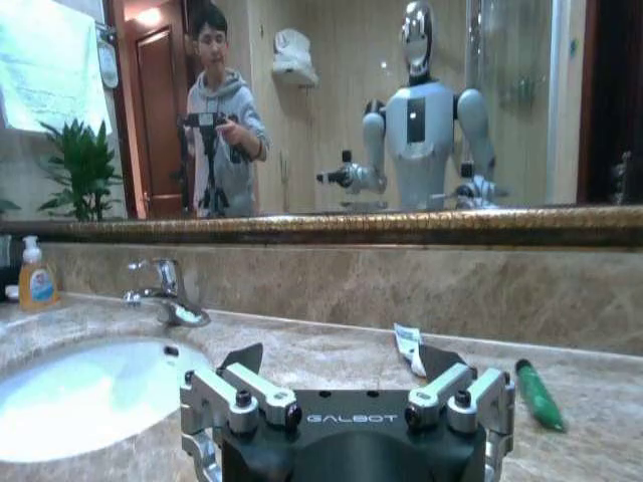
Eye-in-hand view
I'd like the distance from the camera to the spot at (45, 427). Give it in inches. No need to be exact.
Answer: Its depth is about 19 in.
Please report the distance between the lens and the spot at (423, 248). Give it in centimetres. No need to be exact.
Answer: 60 cm or so.
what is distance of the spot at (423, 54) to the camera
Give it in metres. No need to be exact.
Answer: Roughly 1.23 m.
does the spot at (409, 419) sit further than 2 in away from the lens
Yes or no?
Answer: yes
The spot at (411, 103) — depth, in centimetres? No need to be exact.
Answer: The camera is 126 cm from the spot at (411, 103).
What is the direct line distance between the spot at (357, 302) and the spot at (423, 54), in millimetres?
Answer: Roughly 895 mm in a straight line.
